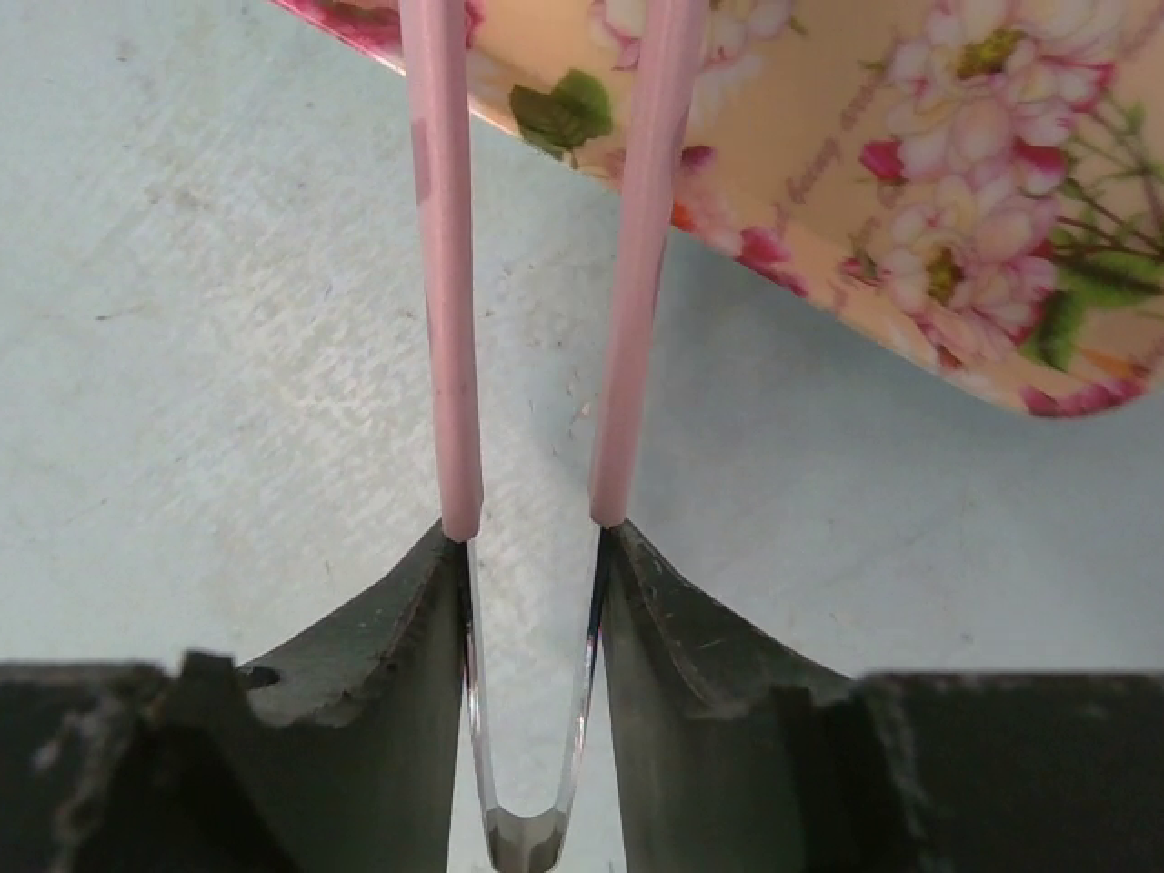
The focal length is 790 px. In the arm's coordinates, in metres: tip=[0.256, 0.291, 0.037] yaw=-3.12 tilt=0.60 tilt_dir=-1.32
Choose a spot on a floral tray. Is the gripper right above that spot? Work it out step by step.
Floral tray: at (992, 168)
Going straight down, the gripper lands at: (554, 478)
Error right in the picture ≈ 0.081 m
Error up in the picture ≈ 0.064 m
Picture right, in the arm's axes = (cos(yaw), sin(yaw)) = (cos(-3.12), sin(-3.12)) = (-1.000, -0.022)
Picture up, in the arm's axes = (-sin(yaw), cos(yaw)) = (0.022, -1.000)
Move = error right * picture right + error up * picture up = 0.081 * (-1.000, -0.022) + 0.064 * (0.022, -1.000) = (-0.080, -0.066) m
Target = tip + move = (0.256, 0.291) + (-0.080, -0.066) = (0.176, 0.225) m
Distance to move = sqrt((-0.080)^2 + (-0.066)^2) = 0.104 m
Lined up (within 0.02 m)? 0.104 >= 0.02, so no
